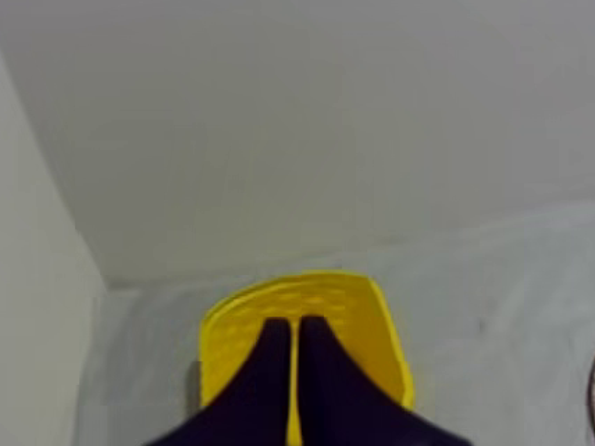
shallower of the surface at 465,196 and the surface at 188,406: the surface at 188,406
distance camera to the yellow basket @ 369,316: 57 cm
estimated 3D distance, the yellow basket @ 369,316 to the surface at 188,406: 24 cm
